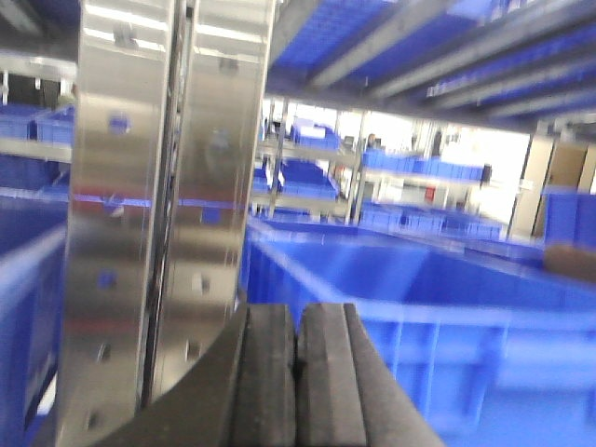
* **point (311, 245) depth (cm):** 73.1
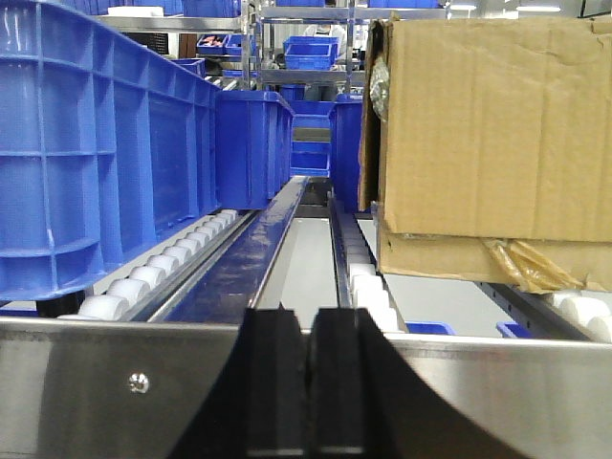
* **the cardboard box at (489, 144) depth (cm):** 32.5
